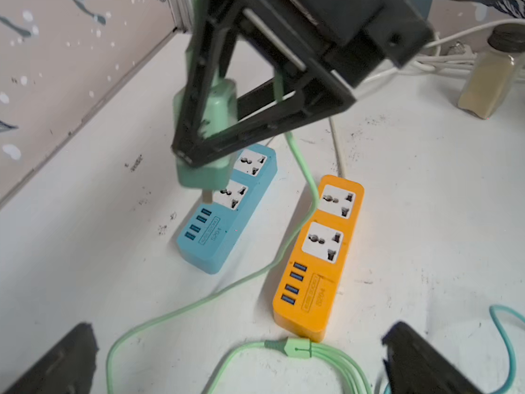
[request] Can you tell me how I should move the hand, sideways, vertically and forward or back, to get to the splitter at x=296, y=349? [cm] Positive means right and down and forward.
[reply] [5.0, 17.9, 11.4]
